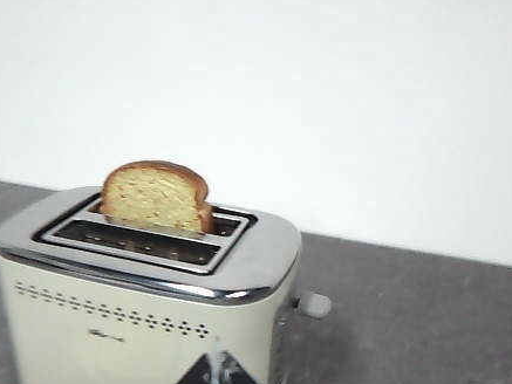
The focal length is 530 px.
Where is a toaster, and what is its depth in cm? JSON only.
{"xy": [138, 315], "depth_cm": 38.8}
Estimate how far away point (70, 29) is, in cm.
81.6
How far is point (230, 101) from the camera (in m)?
0.79
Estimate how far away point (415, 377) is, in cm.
55.4
